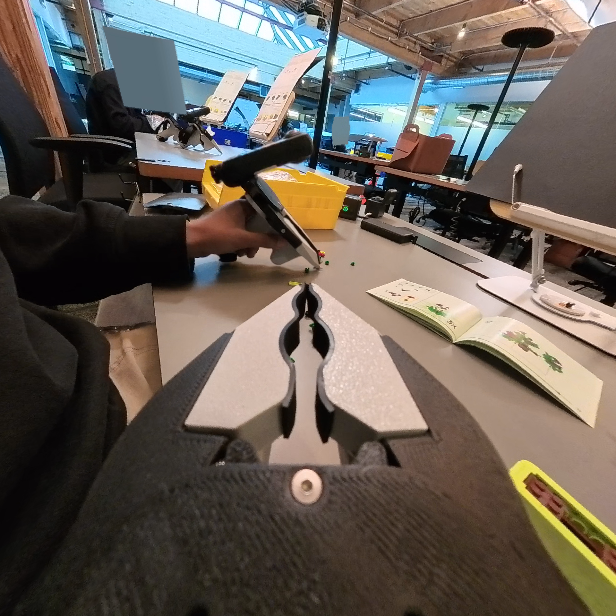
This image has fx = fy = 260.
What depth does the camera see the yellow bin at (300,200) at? 55.8 cm from the camera.
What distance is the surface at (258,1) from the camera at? 452.0 cm from the camera.
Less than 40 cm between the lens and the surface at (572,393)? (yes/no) yes
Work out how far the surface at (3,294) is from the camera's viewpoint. I'd estimate 14.8 cm.
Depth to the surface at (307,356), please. 25.6 cm or so.
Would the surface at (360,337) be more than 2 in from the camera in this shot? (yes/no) yes
